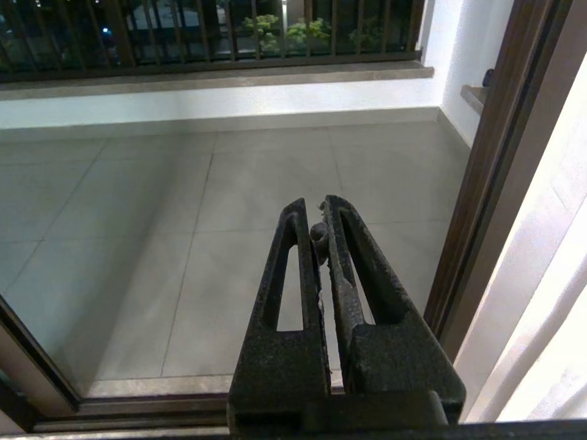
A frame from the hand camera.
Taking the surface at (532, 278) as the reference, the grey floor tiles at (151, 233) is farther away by 1.16 m.
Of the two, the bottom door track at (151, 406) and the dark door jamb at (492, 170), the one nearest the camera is the dark door jamb.
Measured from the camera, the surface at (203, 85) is 2.19 m away.
